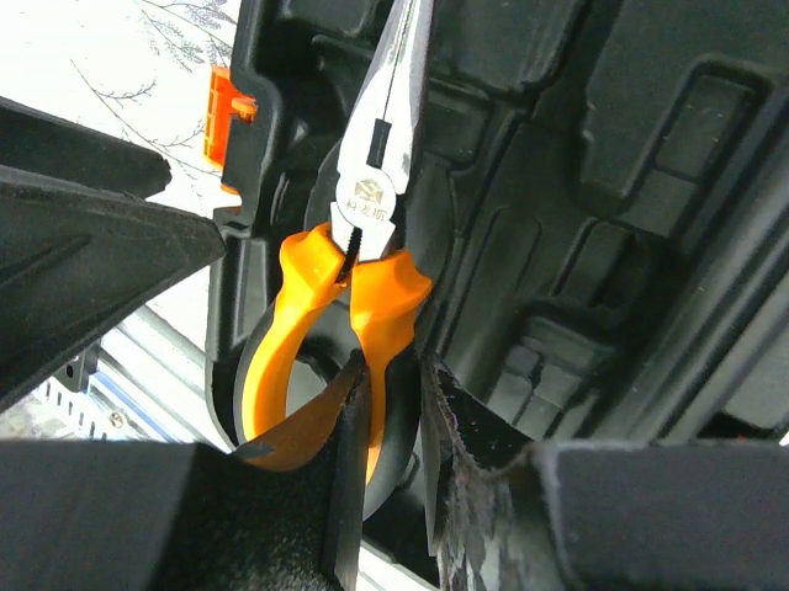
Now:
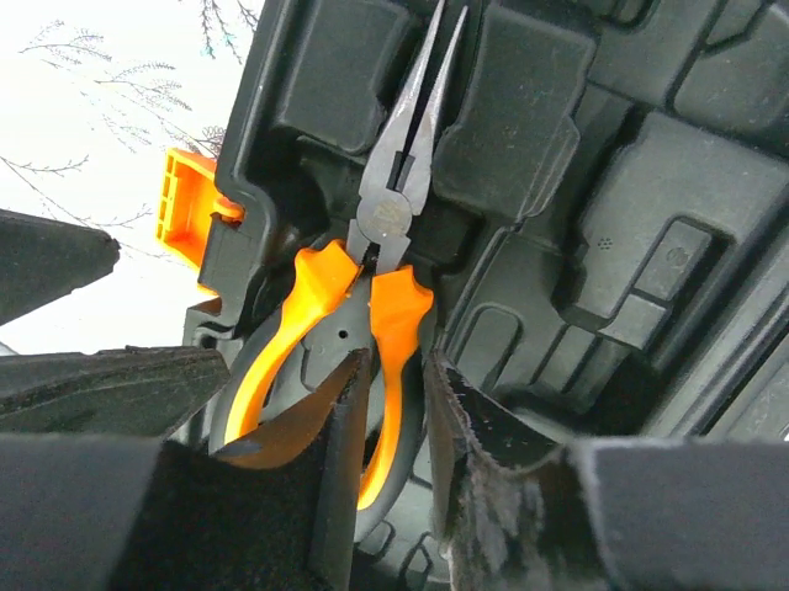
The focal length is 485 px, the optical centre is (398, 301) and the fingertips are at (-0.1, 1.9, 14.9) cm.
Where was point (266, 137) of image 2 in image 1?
[274, 28]
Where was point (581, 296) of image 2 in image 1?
[593, 181]
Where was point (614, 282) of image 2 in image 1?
[629, 160]
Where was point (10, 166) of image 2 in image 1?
[99, 97]
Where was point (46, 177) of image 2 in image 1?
[125, 105]
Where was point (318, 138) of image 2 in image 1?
[320, 24]
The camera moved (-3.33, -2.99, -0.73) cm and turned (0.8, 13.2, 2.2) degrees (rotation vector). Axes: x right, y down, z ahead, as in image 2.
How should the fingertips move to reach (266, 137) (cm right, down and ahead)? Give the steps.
Match in image 1: (274, 28)
Lens distortion: small
With the camera's turn undone = (274, 28) rotated by (-0.8, -13.2, -2.2) degrees = (135, 19)
Disparity in x = 135 - 266 = -131 px
Pixels from centre = 135 - 398 = -263 px
Depth = (focal length · move right - pixels from centre · move ahead) / disparity = (485 · (-3.33) - (-263) · (-0.73)) / (-131) = (-1615.05 - 191.99) / (-131) = -1807.04 / (-131) = 13.8 cm
Right of the camera = (x - centre x) · depth / focal length = (266 - 398) · 13.8 / 485 = -3.8 cm
Down from the camera = (y - centre y) · depth / focal length = (137 - 301) · 13.8 / 485 = -4.7 cm
From the fingertips = (right, down, depth) - fingertips = (-3.8, -4.7, 13.8) - (-0.1, 1.9, 14.9) = (-3.7, -6.6, -1.1) cm
Between the fingers? no
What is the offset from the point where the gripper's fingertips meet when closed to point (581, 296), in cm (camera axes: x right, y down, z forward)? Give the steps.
Match in image 1: (593, 181)
Lens distortion: small
With the camera's turn undone = (593, 181) rotated by (-0.8, -13.2, -2.2) degrees = (468, 190)
Disparity in x = 468 - 581 = -113 px
Pixels from centre = 468 - 398 = 70 px
Depth = (focal length · move right - pixels from centre · move ahead) / disparity = (485 · (-3.33) - 70 · (-0.73)) / (-113) = (-1615.05 - (-51.1)) / (-113) = -1563.95 / (-113) = 13.8 cm
Right of the camera = (x - centre x) · depth / focal length = (581 - 398) · 13.8 / 485 = 5.2 cm
Down from the camera = (y - centre y) · depth / focal length = (296 - 301) · 13.8 / 485 = -0.1 cm
From the fingertips = (right, down, depth) - fingertips = (5.2, -0.1, 13.8) - (-0.1, 1.9, 14.9) = (5.3, -2.0, -1.1) cm
Between the fingers? no
